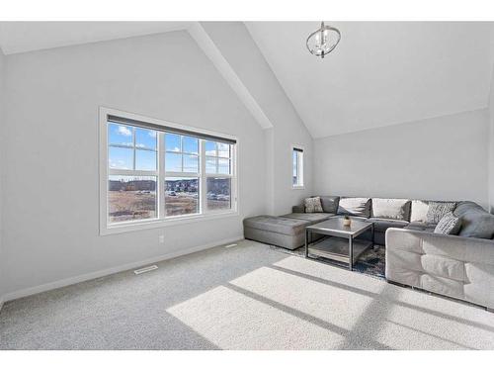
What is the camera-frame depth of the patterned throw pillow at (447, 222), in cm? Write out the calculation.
Opposite edges: (435, 226), (461, 226)
Actual size parallel to the image plane ≈ 26.3 cm
Size in pixels = 461 - 435 = 26 px
Focal length ≈ 220 px
Distance from the camera = focal length × actual size / size in pixels = 220 × 26.3 / 26 = 222.5 cm
